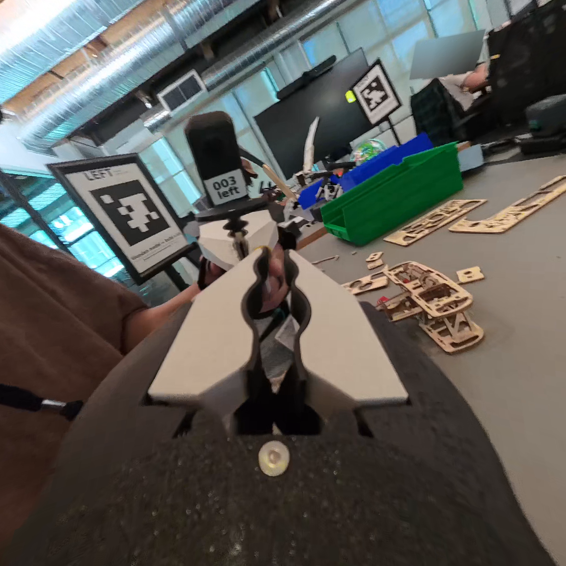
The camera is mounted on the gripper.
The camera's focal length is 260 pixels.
**At what distance from the camera does the green bin located at (395, 200) appear? A rough figure will do.**
2 ft.

**Tell me how far into the scene the spot at (32, 165) sits, measured from the camera. A rough figure will do.**
Maybe 9 ft.

**What's the depth of the spot at (457, 85) in this frame? A rough figure will do.**
Roughly 8 ft from the viewpoint.

**How far does the camera sit from the spot at (458, 90)? A rough figure will do.**
I'd estimate 8 ft.

**does the spot at (396, 64) exceed 34 ft in distance from the camera
Reply YES or NO.**
NO

**Is the spot at (48, 186) out past 30 ft from the camera? Reply YES or NO.**
NO

**When you look at this photo, can you tell me which of the two, the spot at (171, 357) or the spot at (96, 59), is positioned farther away from the camera that took it?**
Farther: the spot at (96, 59)

**Let me check the distance from the green bin located at (395, 200) to the spot at (96, 59). A rough figure will do.**
I get 12 ft.

